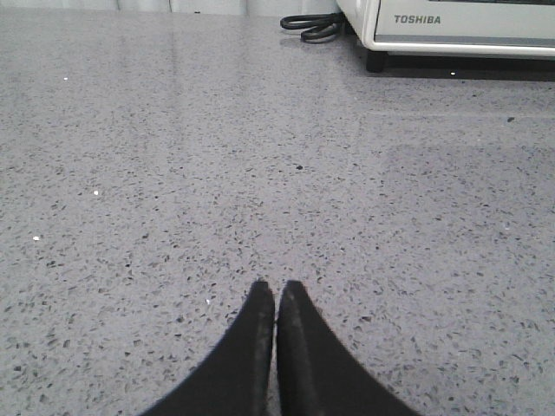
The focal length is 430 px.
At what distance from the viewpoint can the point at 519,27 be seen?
0.369 m

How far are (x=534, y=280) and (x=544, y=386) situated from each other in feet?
0.180

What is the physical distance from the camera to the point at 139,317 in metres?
0.164

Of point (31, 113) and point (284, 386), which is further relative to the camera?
point (31, 113)

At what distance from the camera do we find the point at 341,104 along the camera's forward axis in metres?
0.346

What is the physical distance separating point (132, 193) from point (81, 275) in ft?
0.201

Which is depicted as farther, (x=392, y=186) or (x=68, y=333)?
(x=392, y=186)

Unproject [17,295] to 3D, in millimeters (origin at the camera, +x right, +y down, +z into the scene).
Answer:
(-103, 42, 171)

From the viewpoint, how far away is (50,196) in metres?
0.227

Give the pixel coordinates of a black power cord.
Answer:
[312, 26]

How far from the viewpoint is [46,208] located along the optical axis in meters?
0.219

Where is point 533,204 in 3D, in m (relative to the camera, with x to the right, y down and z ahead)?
(0.141, 0.007, 0.238)

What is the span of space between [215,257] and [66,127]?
0.559 feet

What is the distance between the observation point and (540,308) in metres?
0.176

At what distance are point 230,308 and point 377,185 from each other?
121 millimetres

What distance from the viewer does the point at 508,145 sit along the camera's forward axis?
29.4 centimetres

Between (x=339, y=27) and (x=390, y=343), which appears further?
(x=339, y=27)

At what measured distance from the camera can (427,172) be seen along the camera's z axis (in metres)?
0.263
